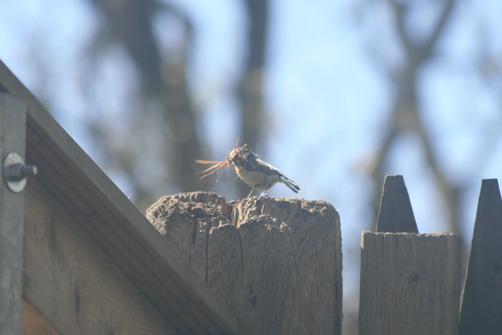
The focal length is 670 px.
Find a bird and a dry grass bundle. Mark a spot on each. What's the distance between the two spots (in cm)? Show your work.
Bird: pixel (258, 171), depth ≈ 106.2 cm
Dry grass bundle: pixel (223, 163), depth ≈ 86.6 cm
Offset in the image plane ≈ 4.9 cm
Depth offset = 106.2 - 86.6 = 19.6 cm
Distance = √(offset in the image plane² + depth offset²) = √(4.9² + 19.6²) = 20.2 cm
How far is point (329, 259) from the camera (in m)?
0.63
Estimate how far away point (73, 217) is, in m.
0.54
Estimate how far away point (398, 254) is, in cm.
62.0
